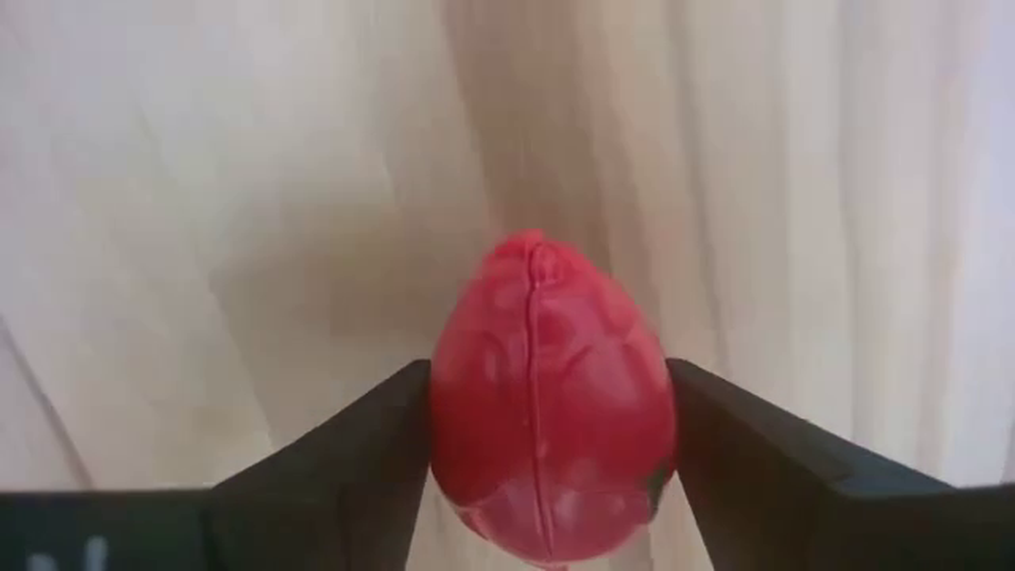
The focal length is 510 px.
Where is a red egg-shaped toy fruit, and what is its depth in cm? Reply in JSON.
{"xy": [555, 406], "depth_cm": 8.1}
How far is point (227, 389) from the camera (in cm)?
13.3
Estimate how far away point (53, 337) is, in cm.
12.4
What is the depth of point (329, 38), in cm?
11.0
